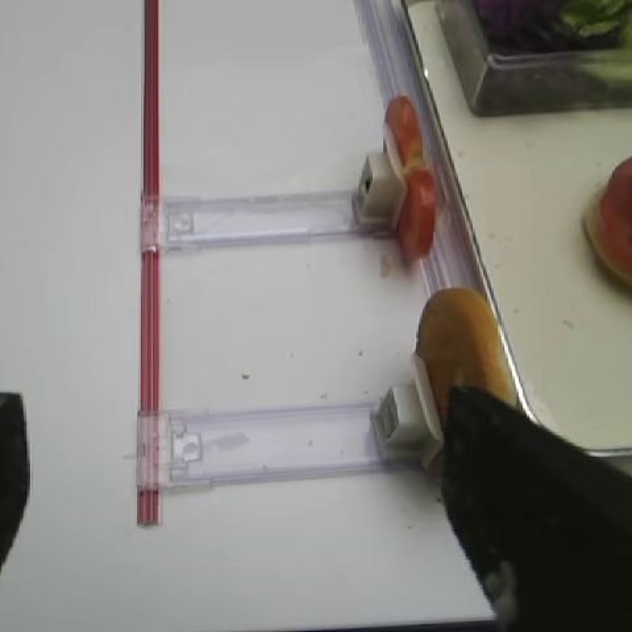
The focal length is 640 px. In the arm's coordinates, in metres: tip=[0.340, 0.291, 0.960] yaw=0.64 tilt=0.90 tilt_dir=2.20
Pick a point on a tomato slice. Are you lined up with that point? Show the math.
Tomato slice: pixel (416, 227)
Spot straight below the gripper: (226, 569)
Error right in the picture ≈ 0.099 m
Error up in the picture ≈ 0.155 m
Picture right, in the arm's axes = (cos(yaw), sin(yaw)) = (cos(0.64), sin(0.64)) = (0.802, 0.597)
Picture up, in the arm's axes = (-sin(yaw), cos(yaw)) = (-0.597, 0.802)
Move = error right × picture right + error up × picture up = 0.099 × (0.802, 0.597) + 0.155 × (-0.597, 0.802) = (-0.013, 0.183) m
Goal = tip + move = (0.340, 0.291) + (-0.013, 0.183) = (0.327, 0.474) m
Length of the move = √((-0.013)² + 0.183²) = 0.183 m
Lined up (within 0.02 m)? 0.183 ≥ 0.02, so no
